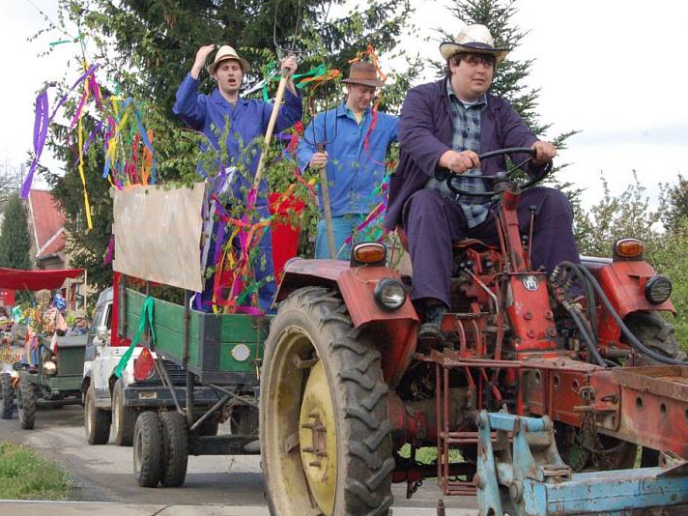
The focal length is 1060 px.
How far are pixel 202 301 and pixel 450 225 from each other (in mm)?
3044

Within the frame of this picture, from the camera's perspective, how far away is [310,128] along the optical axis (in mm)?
7474

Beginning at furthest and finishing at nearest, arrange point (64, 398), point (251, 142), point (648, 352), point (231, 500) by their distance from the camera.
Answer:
point (64, 398) → point (231, 500) → point (251, 142) → point (648, 352)

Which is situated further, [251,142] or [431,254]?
[251,142]

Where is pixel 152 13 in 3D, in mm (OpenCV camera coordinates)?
(-3162, -4038, 17488)

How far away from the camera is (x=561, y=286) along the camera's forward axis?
4614mm

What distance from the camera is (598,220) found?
1799 cm

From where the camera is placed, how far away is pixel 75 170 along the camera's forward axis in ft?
61.9

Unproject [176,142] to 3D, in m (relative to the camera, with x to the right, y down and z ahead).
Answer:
(-1.19, -0.82, 7.54)

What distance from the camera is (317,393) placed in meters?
4.88

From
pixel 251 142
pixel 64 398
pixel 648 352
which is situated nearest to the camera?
pixel 648 352

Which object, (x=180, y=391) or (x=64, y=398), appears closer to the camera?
(x=180, y=391)

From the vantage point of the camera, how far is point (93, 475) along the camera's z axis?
1006 centimetres

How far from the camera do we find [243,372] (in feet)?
23.7

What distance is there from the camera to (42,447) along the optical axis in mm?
13046

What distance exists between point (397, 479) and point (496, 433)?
113 cm

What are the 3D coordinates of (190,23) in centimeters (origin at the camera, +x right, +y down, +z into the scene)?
(-252, -385, 1744)

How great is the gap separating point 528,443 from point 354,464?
794mm

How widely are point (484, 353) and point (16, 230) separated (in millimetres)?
51981

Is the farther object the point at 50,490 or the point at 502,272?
the point at 50,490

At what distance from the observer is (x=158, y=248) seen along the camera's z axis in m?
7.67

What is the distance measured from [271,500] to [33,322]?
13385mm

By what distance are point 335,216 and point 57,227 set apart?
51.4 metres
